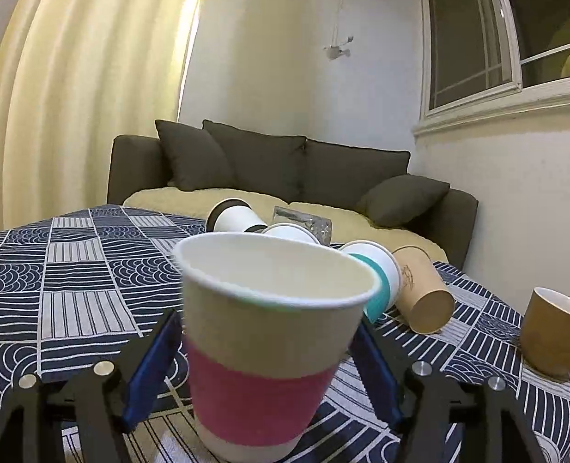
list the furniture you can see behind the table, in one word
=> sofa
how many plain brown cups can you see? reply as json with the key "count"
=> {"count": 2}
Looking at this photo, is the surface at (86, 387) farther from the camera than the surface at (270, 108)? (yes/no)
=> no
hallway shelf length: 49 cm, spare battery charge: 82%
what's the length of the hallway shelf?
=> the hallway shelf is 49 cm long.
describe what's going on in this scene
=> a white and pink cup is between two black gripper fingers, over a table with a dark blue and white patterned cloth. more cups are on the table, some of them lying on their sides. behind it there's a dark grey sofa with yellowish seats, next to a pale curtain and a window.
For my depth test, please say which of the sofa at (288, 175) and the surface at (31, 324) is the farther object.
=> the sofa at (288, 175)
